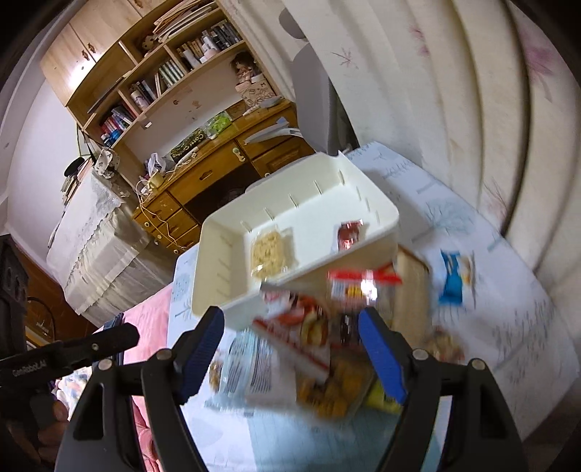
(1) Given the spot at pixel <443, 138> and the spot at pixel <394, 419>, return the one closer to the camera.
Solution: The spot at pixel <394, 419>.
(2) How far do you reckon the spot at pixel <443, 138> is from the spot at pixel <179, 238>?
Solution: 145.3 cm.
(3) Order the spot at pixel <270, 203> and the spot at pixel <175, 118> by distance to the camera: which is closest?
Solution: The spot at pixel <270, 203>.
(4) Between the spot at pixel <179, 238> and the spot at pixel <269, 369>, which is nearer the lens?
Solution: The spot at pixel <269, 369>.
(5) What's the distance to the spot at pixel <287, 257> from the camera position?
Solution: 40.2 cm.
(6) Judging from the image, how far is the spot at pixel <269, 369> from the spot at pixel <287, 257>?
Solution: 20.9 cm.
